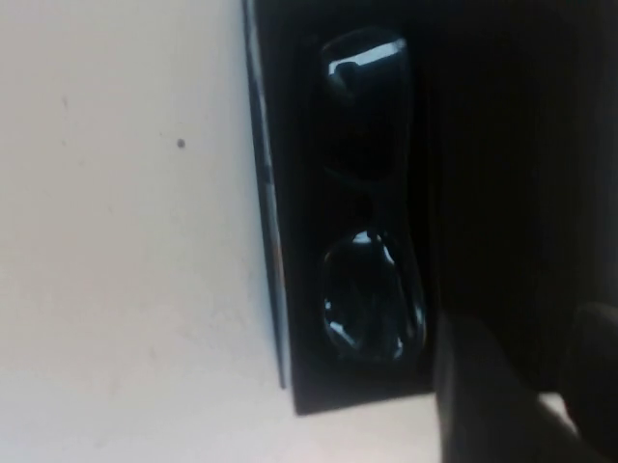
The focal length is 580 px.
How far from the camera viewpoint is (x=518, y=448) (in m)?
0.072

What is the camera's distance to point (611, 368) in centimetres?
11.4

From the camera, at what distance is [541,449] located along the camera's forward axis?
7.2 cm

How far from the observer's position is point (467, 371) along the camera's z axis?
3.55 inches

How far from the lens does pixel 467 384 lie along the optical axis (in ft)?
0.286

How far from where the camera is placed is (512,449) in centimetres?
7.1

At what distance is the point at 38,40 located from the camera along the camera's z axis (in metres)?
0.237

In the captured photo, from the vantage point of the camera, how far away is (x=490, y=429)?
7.6 cm
